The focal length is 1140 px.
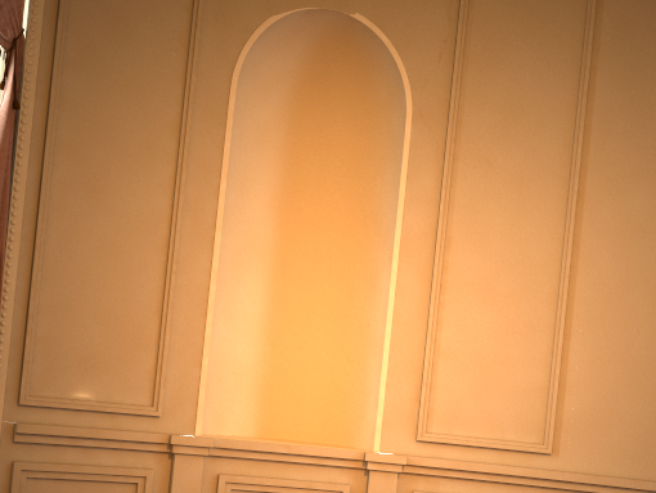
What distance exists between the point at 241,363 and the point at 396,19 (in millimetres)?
1990

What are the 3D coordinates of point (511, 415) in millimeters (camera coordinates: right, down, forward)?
(956, 874, 5863)

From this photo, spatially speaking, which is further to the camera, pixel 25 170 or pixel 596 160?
pixel 596 160

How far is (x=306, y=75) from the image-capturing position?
21.1 feet

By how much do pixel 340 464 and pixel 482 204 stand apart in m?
1.55

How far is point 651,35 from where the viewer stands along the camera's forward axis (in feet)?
19.7

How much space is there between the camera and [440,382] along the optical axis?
5.92 metres

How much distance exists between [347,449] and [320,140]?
1746 mm

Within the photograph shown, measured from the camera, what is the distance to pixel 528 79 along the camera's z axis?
240 inches

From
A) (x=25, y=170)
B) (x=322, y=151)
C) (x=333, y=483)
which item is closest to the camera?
(x=25, y=170)

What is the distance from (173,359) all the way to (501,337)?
170cm

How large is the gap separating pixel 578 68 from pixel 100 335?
2805mm

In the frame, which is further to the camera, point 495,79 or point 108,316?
point 495,79

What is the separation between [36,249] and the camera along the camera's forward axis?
5.40 m

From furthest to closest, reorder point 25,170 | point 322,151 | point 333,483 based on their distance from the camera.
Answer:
point 322,151
point 333,483
point 25,170

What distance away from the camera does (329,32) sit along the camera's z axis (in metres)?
6.31

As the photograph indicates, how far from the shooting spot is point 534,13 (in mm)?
6156

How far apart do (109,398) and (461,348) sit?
1.81m

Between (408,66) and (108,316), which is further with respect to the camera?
(408,66)

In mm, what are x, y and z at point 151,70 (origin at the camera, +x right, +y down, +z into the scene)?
(-860, -847, 5773)

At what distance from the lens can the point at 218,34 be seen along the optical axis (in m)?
5.93

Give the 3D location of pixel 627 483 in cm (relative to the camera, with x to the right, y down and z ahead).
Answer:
(152, 119, 563)

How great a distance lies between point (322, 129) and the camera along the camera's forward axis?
649cm
